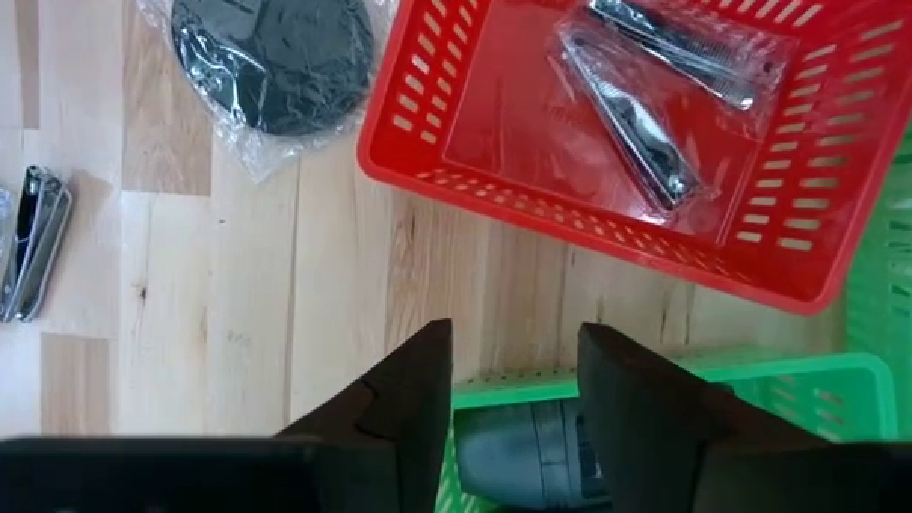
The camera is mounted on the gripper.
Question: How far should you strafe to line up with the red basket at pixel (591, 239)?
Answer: 2.7 cm to the right.

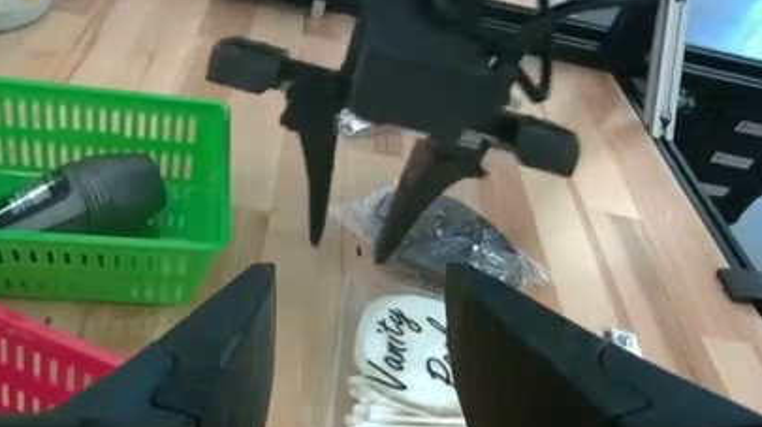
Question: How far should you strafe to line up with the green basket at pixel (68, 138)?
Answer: 14.9 cm to the left.

